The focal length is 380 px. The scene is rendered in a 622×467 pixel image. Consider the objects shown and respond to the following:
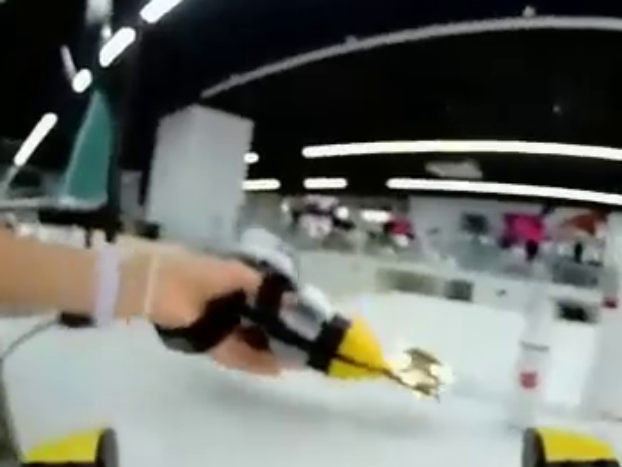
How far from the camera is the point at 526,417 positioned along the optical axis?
0.888 ft

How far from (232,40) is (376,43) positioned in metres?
1.56

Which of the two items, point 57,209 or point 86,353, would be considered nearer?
point 86,353

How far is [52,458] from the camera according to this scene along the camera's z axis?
70mm

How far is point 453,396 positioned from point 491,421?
0.218 feet

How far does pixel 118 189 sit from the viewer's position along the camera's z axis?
2.987 ft

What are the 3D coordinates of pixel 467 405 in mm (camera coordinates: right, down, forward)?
(163, 176, 339)

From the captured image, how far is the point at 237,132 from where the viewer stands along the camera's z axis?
4.85 metres

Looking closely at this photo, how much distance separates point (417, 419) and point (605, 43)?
3367 millimetres

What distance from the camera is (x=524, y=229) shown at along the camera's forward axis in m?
4.50

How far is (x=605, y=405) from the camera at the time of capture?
0.22 metres

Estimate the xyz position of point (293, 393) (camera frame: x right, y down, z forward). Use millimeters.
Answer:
(-19, 158, 352)

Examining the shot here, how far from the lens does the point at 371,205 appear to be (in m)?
5.47

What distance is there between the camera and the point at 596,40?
209.5cm

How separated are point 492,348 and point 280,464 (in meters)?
0.49

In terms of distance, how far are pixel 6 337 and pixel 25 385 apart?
0.520 ft

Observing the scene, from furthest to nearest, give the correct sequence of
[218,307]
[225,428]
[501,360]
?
[501,360]
[218,307]
[225,428]

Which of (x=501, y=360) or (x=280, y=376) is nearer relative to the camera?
(x=280, y=376)

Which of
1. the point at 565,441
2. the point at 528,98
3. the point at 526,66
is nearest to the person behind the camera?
the point at 565,441

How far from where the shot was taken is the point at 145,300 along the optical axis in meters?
0.28

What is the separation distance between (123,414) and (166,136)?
199.05 inches

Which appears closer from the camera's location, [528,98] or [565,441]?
[565,441]

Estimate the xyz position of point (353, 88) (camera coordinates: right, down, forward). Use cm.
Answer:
(49.2, -173.3, 425.1)
